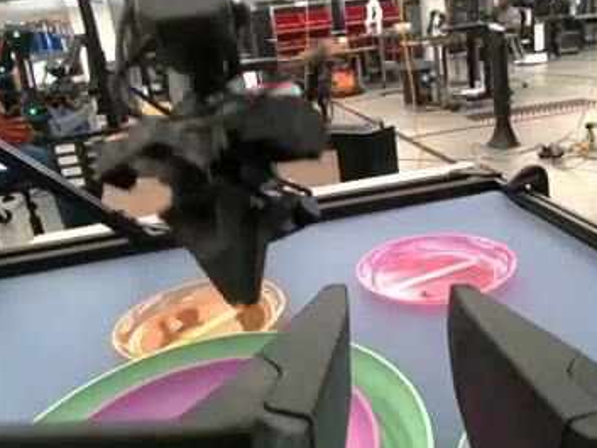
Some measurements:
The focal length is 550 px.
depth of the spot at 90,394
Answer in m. 0.384 m
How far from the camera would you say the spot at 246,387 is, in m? 0.067 m
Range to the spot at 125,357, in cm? 47.8 cm
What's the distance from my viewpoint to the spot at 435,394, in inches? 15.1 in
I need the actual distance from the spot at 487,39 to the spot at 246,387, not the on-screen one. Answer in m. 4.236 m
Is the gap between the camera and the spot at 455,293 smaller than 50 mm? no
